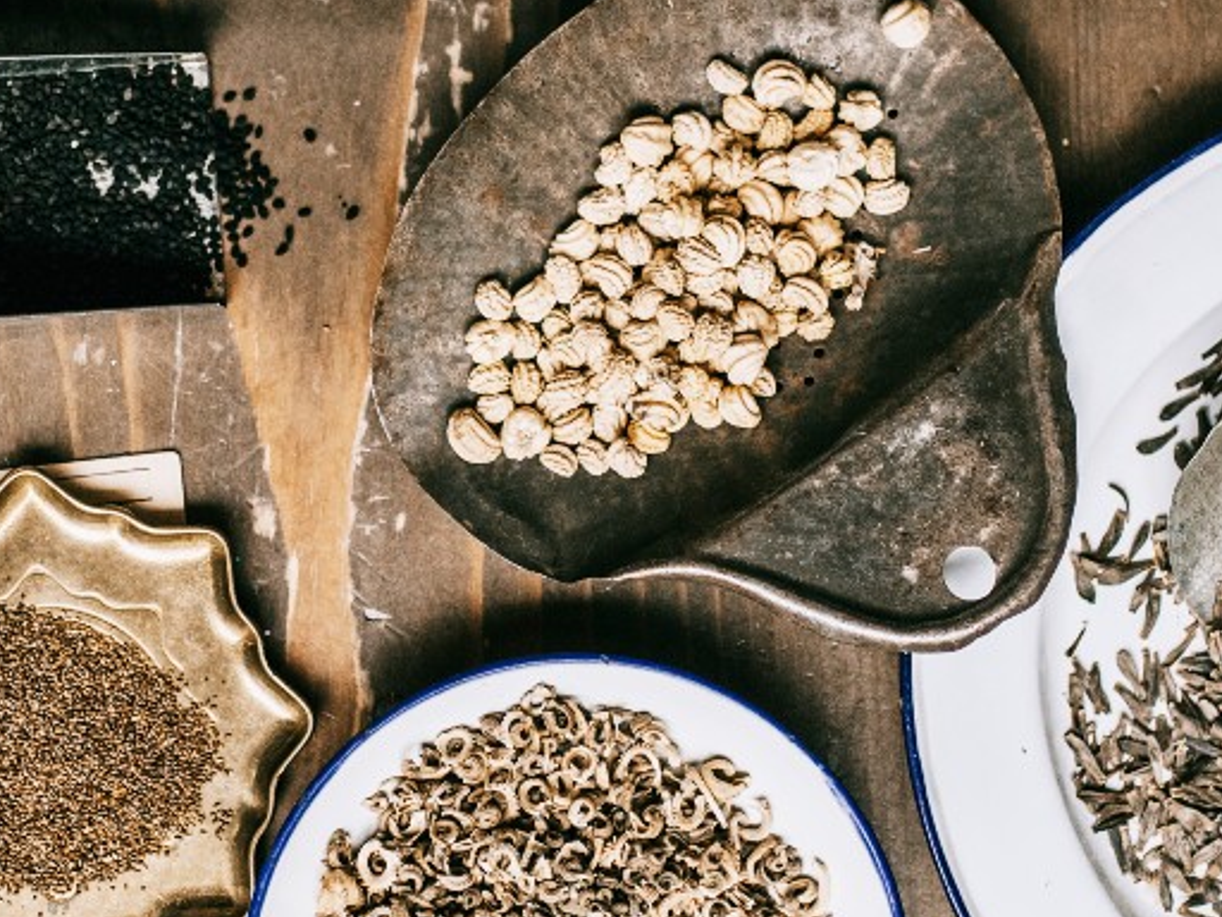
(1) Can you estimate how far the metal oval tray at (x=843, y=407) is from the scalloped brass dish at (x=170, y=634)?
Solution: Approximately 168 mm.
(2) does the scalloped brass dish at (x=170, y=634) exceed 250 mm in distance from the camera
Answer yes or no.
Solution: Yes.
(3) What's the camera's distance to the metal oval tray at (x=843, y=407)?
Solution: Approximately 435 mm.
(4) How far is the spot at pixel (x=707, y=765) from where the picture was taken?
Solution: Approximately 432 mm.
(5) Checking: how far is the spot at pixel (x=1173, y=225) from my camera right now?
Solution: Approximately 427 mm.
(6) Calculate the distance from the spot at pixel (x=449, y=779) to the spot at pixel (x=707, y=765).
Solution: Approximately 61 mm.
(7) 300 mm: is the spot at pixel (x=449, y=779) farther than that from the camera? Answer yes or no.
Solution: Yes.
